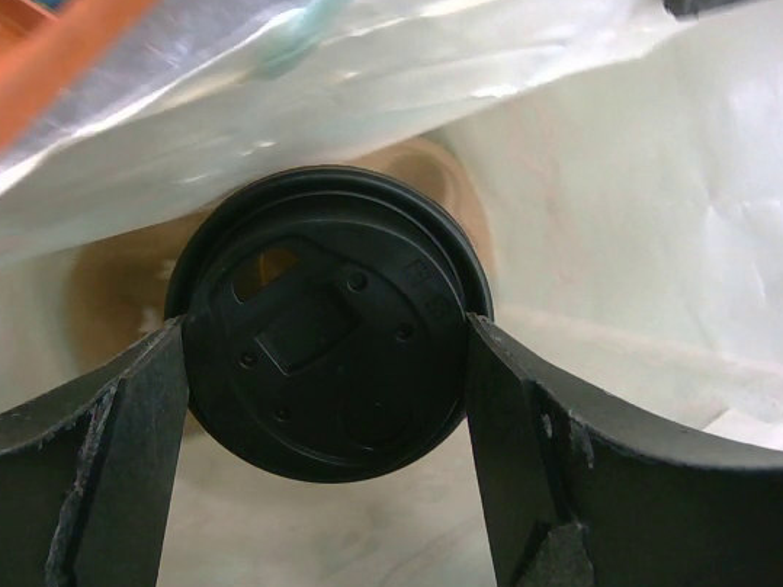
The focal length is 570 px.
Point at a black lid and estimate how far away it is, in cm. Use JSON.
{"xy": [329, 286], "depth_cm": 13.9}
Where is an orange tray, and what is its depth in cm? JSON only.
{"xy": [2, 29], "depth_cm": 44.3}
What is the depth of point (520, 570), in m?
0.10
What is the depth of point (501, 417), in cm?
11.6
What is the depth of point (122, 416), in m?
0.10
